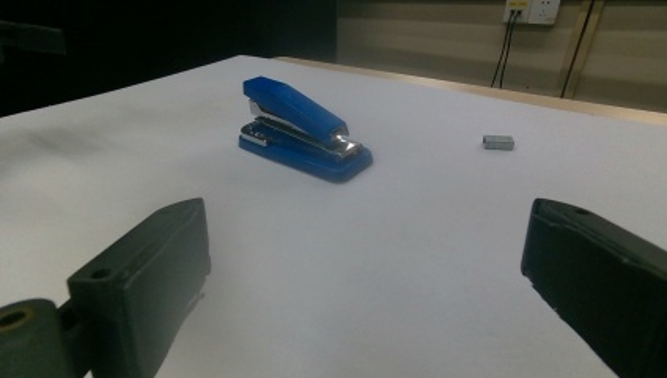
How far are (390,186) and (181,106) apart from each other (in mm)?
325

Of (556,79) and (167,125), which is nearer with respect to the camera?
(167,125)

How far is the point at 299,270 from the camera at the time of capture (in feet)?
0.645

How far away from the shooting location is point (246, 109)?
427 mm

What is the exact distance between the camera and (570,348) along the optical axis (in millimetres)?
149

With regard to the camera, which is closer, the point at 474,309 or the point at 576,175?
the point at 474,309

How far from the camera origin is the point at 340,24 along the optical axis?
160.1 cm

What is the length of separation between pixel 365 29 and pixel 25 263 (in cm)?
158.2

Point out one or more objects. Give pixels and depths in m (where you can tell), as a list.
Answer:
- stapler (302,129): 0.289 m
- wall socket (532,10)

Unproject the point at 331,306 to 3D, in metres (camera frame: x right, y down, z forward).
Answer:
(-0.001, 0.060, 0.175)

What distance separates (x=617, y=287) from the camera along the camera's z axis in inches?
2.41

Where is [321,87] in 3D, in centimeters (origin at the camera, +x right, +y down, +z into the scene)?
(-1.6, -14.2, 48.1)

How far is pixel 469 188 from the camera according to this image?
0.256 meters

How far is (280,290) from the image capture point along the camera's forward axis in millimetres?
185

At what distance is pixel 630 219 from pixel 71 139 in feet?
1.675

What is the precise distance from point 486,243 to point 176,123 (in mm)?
354

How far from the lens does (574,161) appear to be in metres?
0.277
